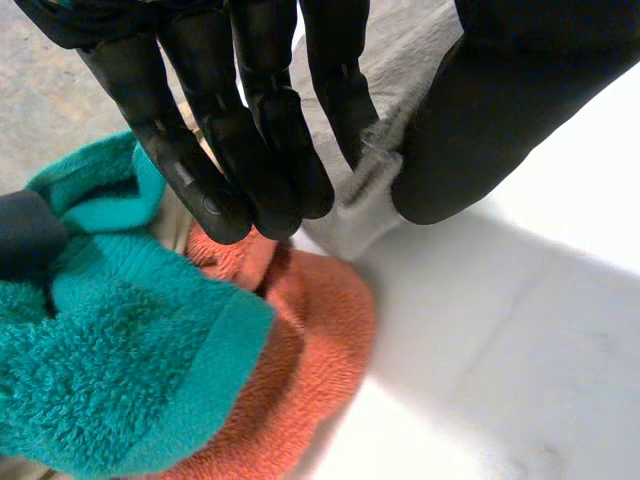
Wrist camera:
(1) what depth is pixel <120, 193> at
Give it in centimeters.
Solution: 18.5
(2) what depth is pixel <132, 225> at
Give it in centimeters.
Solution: 17.8
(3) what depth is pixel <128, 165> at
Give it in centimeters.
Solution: 18.3
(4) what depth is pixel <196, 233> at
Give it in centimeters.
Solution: 19.3
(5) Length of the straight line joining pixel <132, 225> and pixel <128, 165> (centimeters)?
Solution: 2.9
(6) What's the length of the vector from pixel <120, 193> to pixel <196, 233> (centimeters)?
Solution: 4.0
